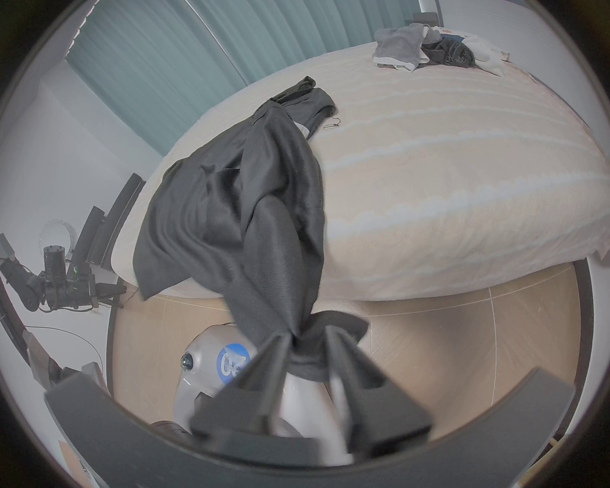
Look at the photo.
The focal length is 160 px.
<question>What is the distance between the camera and the point at (424, 233), in centimeters? Just the number.</question>
<answer>11.6</answer>
<question>distance from camera to the point at (226, 355), in centimeters? Just the number.</question>
<answer>29.2</answer>
<question>What distance is the point at (371, 160) from the camera at, in centimeters? Just the number.</question>
<answer>14.7</answer>
<question>how far away is the point at (205, 152) from the camera in this shot
Use centimeters. Just the number.</question>
<answer>35.3</answer>
<question>When you look at this picture and think about how far things are from the camera, which would you say is nearer, the point at (274, 130) or the point at (174, 362)?</question>
<answer>point at (274, 130)</answer>
<question>Kindly provide the distance between the point at (226, 355) and the point at (174, 362). Use centimeters. Just the number.</question>
<answer>79.0</answer>
<question>How far into the scene is the point at (263, 177), counting from the camera, in centimeters? Just the number.</question>
<answer>15.5</answer>
